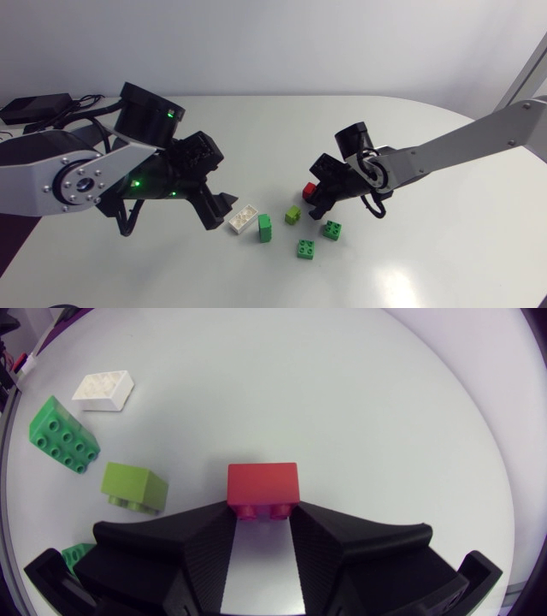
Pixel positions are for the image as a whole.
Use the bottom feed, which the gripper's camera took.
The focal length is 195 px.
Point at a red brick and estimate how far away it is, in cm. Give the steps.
Location: (263, 485)
Endpoints: (227, 492), (298, 490)
Size in the image = sqrt((298 - 227)^2 + (492 - 490)^2) = 71 px
Actual size ≈ 3.4 cm
Depth = focal length * actual size / size in the image = 195 * 3.4 / 71 = 9.3 cm
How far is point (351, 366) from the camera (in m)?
0.190
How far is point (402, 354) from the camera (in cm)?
23.5
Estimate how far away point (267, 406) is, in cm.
15.1
